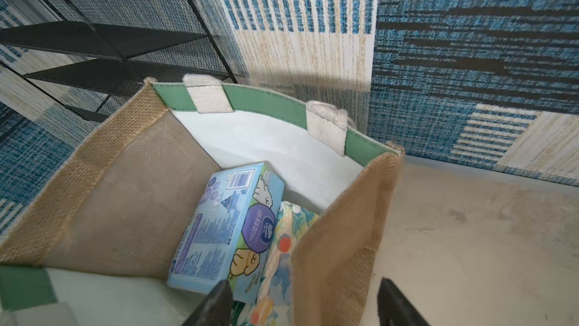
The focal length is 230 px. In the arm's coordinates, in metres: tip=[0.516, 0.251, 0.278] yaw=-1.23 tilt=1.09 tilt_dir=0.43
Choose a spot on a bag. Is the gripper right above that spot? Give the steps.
Bag: pixel (122, 192)
Going straight down, the gripper lands at: (336, 325)
Error right in the image ≈ -0.194 m
Error up in the image ≈ 0.094 m
Image right, in the arm's axes = (cos(yaw), sin(yaw)) = (cos(-1.23), sin(-1.23)) = (0.334, -0.942)
Image up, in the arm's axes = (-sin(yaw), cos(yaw)) = (0.942, 0.334)
Move = error right · image right + error up · image up = -0.194 · (0.334, -0.942) + 0.094 · (0.942, 0.334) = (0.024, 0.214) m
Goal = tip + move = (0.516, 0.251) + (0.024, 0.214) = (0.540, 0.465) m
Length of the move = √(0.024² + 0.214²) = 0.215 m
Lined up (within 0.02 m)? 0.215 ≥ 0.02, so no
